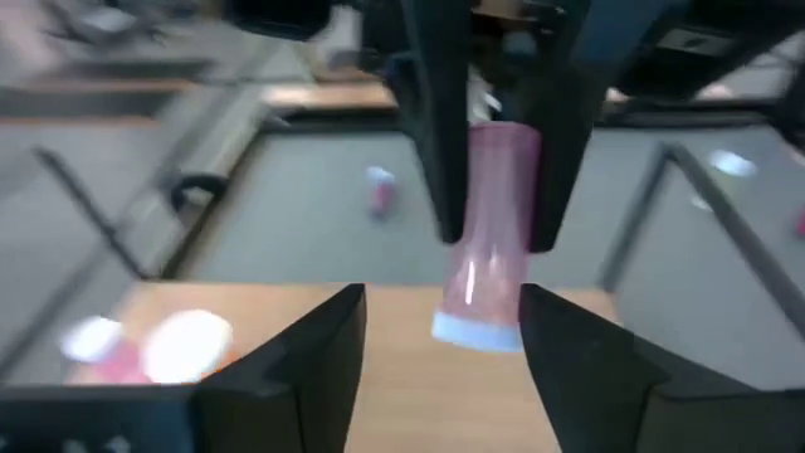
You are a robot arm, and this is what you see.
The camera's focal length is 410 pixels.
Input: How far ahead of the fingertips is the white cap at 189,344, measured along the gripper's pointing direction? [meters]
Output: 0.099m.
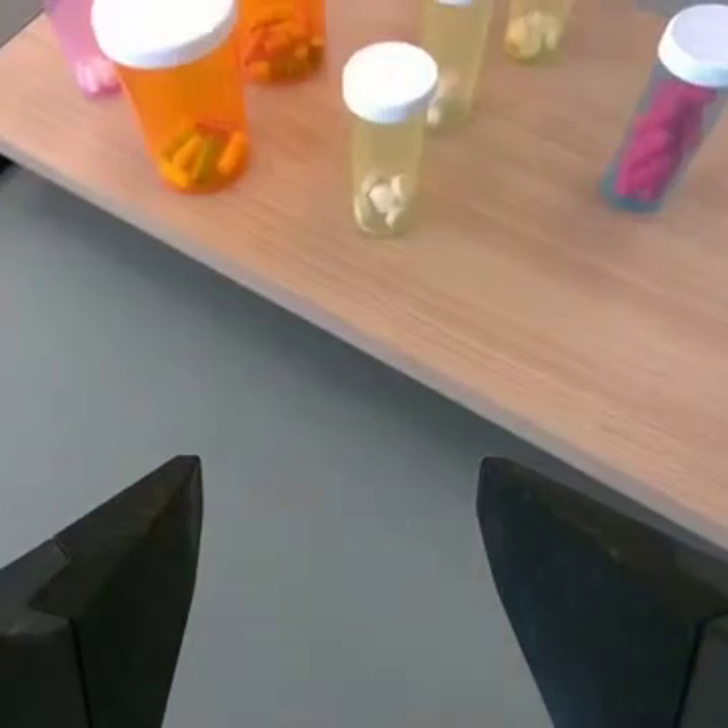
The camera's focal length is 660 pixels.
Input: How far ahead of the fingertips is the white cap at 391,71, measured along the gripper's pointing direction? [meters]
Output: 0.104m.
